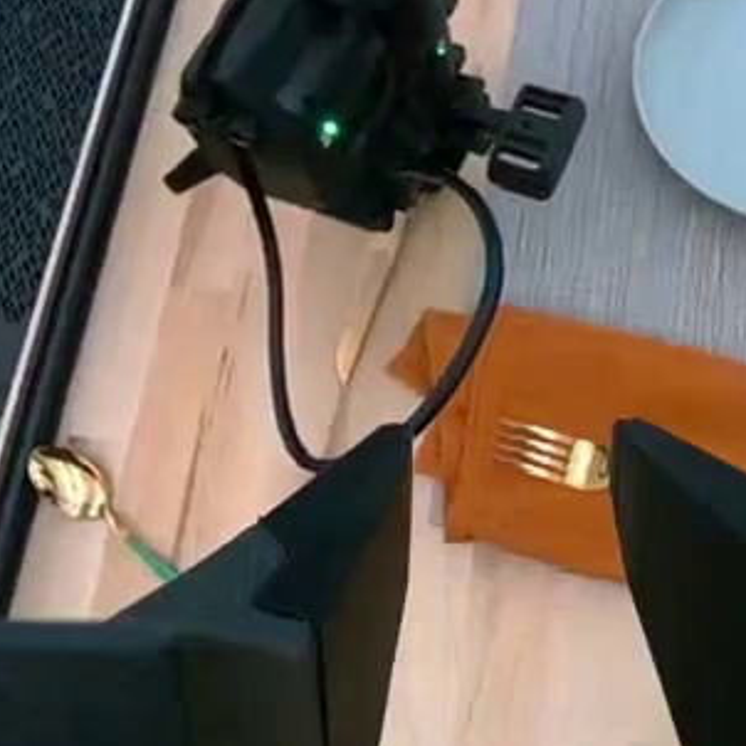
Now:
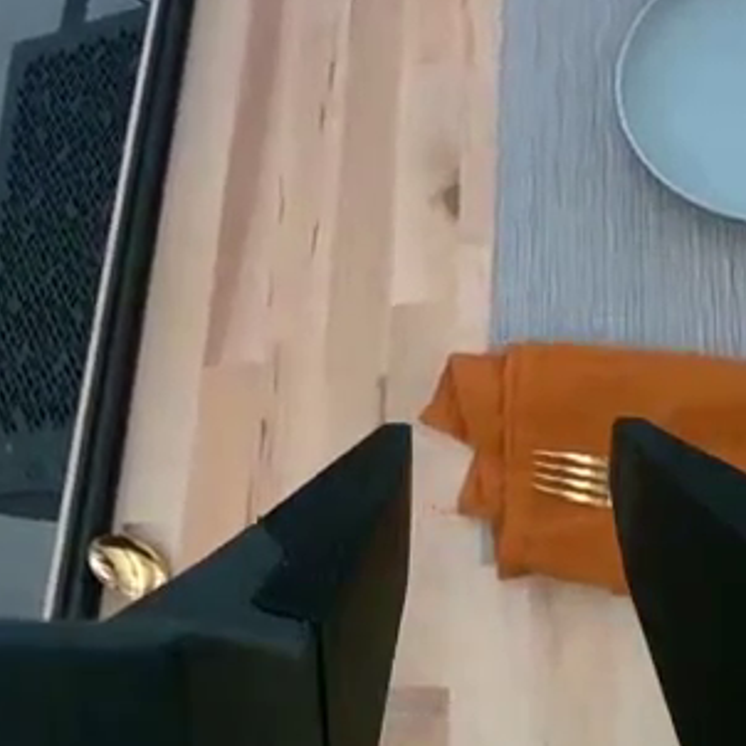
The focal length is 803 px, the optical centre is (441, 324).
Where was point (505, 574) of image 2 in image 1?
[450, 537]
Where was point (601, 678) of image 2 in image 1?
[533, 651]
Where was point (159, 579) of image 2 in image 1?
[98, 497]
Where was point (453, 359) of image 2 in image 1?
[427, 313]
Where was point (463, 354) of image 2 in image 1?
[438, 310]
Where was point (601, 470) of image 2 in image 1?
[570, 452]
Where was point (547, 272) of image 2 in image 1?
[535, 239]
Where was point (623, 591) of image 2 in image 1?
[567, 570]
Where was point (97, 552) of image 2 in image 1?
[37, 461]
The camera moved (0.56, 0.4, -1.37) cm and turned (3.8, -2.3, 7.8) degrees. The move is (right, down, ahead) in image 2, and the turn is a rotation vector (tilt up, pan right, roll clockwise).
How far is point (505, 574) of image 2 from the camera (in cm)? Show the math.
In image 1: (450, 537)
Lens distortion: small
With the camera's turn undone = (450, 537) rotated by (-3.8, 2.3, -7.8) degrees = (516, 590)
Disparity in y = 590 - 574 = 16 px
Pixels from centre = 590 - 324 = 266 px
Depth = (focal length * move down - pixels from centre * move ahead) / disparity = (803 * 0.4 - 266 * (-1.37)) / 16 = (321.2 - (-364.42)) / 16 = 685.62 / 16 = 42.9 cm
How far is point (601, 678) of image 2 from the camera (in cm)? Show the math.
In image 1: (533, 651)
Lens distortion: small
With the camera's turn undone = (533, 651) rotated by (-3.8, 2.3, -7.8) degrees = (618, 699)
Disparity in y = 699 - 678 = 21 px
Pixels from centre = 699 - 324 = 375 px
Depth = (focal length * move down - pixels from centre * move ahead) / disparity = (803 * 0.4 - 375 * (-1.37)) / 21 = (321.2 - (-513.75)) / 21 = 834.95 / 21 = 39.8 cm
